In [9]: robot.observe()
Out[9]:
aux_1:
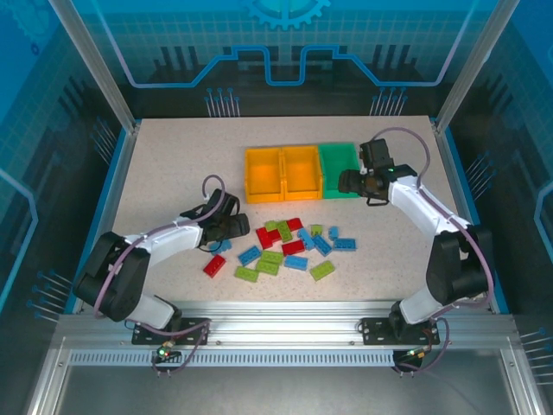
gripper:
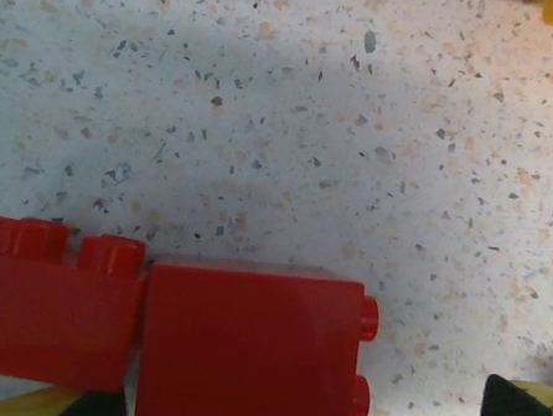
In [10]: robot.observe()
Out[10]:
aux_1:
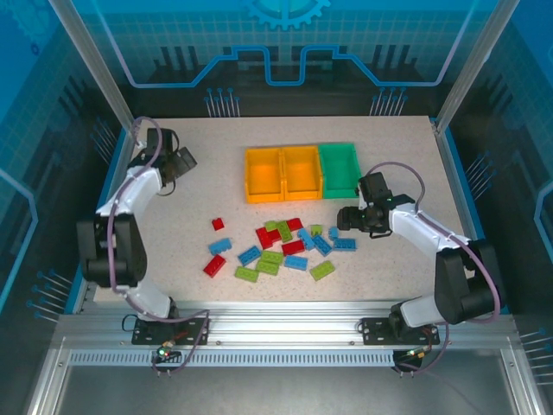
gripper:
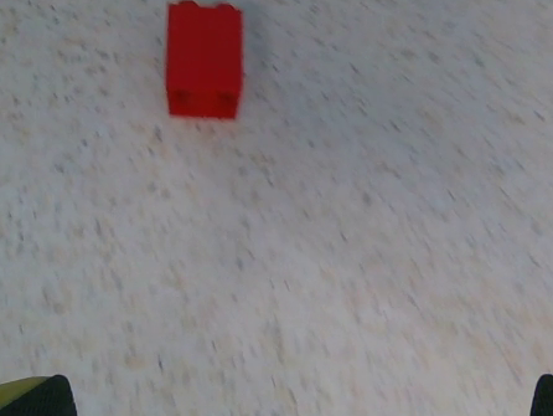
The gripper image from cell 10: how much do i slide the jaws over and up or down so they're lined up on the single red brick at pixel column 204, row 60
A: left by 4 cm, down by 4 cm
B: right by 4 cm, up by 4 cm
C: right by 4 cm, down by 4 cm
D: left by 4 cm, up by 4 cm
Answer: D
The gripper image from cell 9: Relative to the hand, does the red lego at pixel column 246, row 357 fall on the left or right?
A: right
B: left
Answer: B
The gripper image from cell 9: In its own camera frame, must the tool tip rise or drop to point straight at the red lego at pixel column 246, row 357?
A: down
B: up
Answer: B
